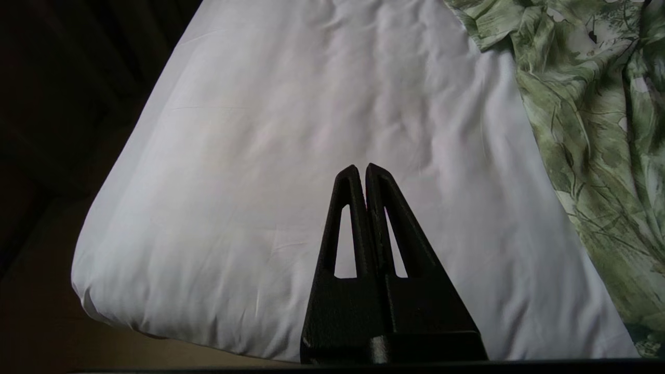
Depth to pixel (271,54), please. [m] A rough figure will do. That's 0.44 m.
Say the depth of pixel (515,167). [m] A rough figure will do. About 0.34 m from the camera.
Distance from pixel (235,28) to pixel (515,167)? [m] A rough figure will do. The distance is about 0.40 m.
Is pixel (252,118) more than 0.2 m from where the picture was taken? Yes.
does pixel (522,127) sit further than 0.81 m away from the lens No.
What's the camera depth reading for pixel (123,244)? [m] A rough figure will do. Depth: 0.29 m.
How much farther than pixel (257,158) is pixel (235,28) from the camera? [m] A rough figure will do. Just about 0.13 m.
